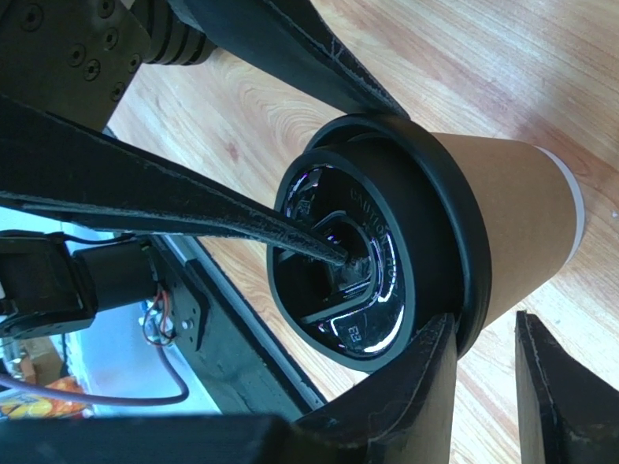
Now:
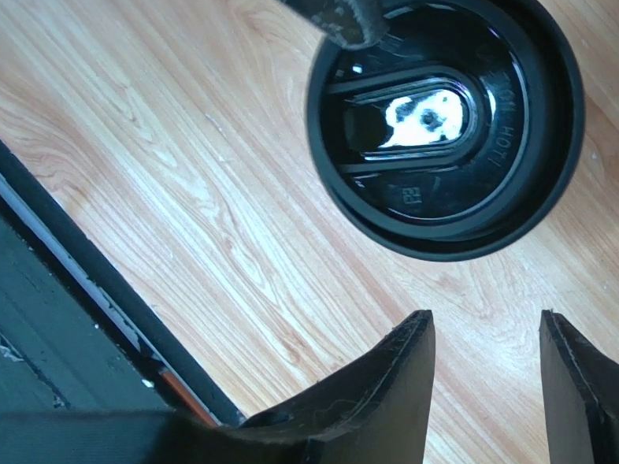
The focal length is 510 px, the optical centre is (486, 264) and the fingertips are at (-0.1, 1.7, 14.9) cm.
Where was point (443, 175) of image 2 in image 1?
[368, 311]
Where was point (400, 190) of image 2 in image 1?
[347, 330]
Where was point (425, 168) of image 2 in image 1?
[355, 307]
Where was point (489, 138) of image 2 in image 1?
[382, 269]
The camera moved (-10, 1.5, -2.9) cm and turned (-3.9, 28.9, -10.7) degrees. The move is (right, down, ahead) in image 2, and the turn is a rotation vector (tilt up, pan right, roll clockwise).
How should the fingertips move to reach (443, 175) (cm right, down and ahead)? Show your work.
In image 1: (368, 311)
Lens distortion: small
Without the rotation = (368, 311) rotated by (3.9, -28.9, 10.7) degrees = (24, 225)
Shift in x = 24 − 443 = -419 px
Pixels from centre = 24 − 486 = -462 px
Depth = (focal length × move right − pixels from centre × move ahead) / shift = (510 × (-10) − (-462) × (-2.9)) / (-419) = (-5100 − 1339.8) / (-419) = -6439.8 / (-419) = 15.4 cm
Right of the camera = (x − centre x) × depth / focal length = (443 − 486) × 15.4 / 510 = -1.3 cm
Down from the camera = (y − centre y) × depth / focal length = (175 − 264) × 15.4 / 510 = -2.7 cm
Offset = (right, down, depth) − fingertips = (-1.3, -2.7, 15.4) − (-0.1, 1.7, 14.9) = (-1.2, -4.4, 0.5) cm
Is that point where the fingertips would close? no
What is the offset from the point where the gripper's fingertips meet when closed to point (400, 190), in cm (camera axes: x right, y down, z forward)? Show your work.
In image 1: (347, 330)
Lens distortion: small
Without the rotation = (347, 330) rotated by (3.9, -28.9, 10.7) degrees = (-17, 245)
Shift in x = -17 − 400 = -417 px
Pixels from centre = -17 − 486 = -503 px
Depth = (focal length × move right − pixels from centre × move ahead) / shift = (510 × (-10) − (-503) × (-2.9)) / (-417) = (-5100 − 1458.7) / (-417) = -6558.7 / (-417) = 15.7 cm
Right of the camera = (x − centre x) × depth / focal length = (400 − 486) × 15.7 / 510 = -2.6 cm
Down from the camera = (y − centre y) × depth / focal length = (190 − 264) × 15.7 / 510 = -2.3 cm
Offset = (right, down, depth) − fingertips = (-2.6, -2.3, 15.7) − (-0.1, 1.7, 14.9) = (-2.5, -4.0, 0.8) cm
Is that point where the fingertips would close? no
